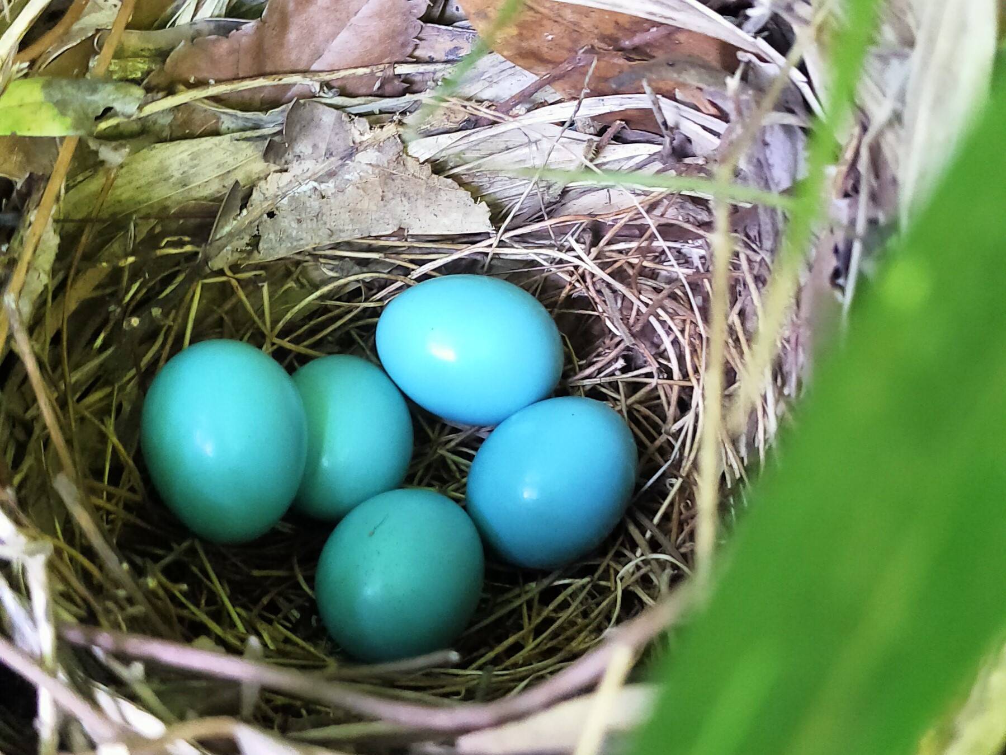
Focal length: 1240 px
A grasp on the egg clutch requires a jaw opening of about 6.9 centimeters.
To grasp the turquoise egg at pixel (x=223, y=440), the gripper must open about 2.2 centimeters.
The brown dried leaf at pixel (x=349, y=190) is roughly 1.9 centimeters across.
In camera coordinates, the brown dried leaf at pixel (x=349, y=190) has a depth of 19.1 centimeters.
